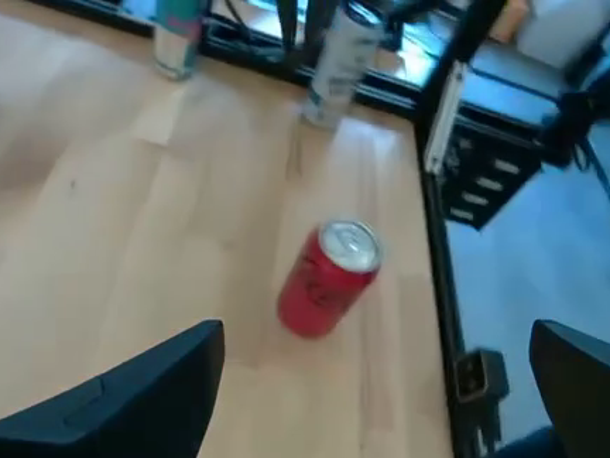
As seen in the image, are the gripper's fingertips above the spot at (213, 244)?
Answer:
No.
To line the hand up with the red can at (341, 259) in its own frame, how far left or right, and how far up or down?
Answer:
Move the gripper 0.003 metres left and 0.065 metres down.
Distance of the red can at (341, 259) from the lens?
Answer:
Around 0.352 metres.
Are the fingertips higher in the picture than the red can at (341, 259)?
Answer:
No.
